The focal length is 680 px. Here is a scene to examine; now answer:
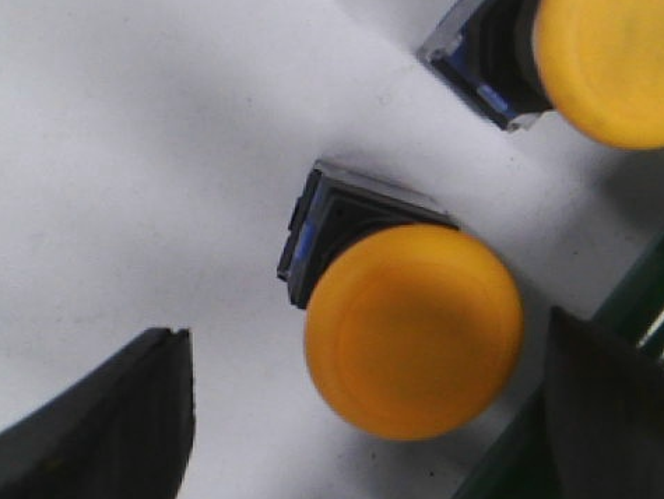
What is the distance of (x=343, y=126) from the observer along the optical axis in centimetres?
18.0

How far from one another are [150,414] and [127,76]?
0.321 feet

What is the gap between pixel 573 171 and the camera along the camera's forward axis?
190mm

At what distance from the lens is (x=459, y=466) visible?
214 millimetres

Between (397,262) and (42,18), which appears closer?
(397,262)

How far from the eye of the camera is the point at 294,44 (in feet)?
0.566

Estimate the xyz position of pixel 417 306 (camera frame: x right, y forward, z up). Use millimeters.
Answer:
(14, 114, -10)

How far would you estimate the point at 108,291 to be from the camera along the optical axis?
18.5 centimetres

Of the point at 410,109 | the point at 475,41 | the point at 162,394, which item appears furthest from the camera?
the point at 410,109

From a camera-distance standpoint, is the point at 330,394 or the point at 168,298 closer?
the point at 330,394

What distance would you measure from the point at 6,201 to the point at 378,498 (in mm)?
134

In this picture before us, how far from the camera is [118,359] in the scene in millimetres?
104

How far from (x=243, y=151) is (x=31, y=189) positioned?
0.053 m

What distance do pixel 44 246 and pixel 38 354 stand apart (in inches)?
1.17

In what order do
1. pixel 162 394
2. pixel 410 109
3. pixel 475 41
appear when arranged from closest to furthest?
pixel 162 394 → pixel 475 41 → pixel 410 109

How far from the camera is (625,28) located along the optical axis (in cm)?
10.5

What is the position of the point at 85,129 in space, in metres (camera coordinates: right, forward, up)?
(-0.061, 0.173, 0.030)

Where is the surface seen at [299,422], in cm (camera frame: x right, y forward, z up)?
(-0.9, 20.3, -5.0)

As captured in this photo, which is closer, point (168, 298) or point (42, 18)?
point (42, 18)

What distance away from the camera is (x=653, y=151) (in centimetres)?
19.1

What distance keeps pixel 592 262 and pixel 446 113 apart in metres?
0.063

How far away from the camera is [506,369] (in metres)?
0.120

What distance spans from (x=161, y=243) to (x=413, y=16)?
0.290 ft
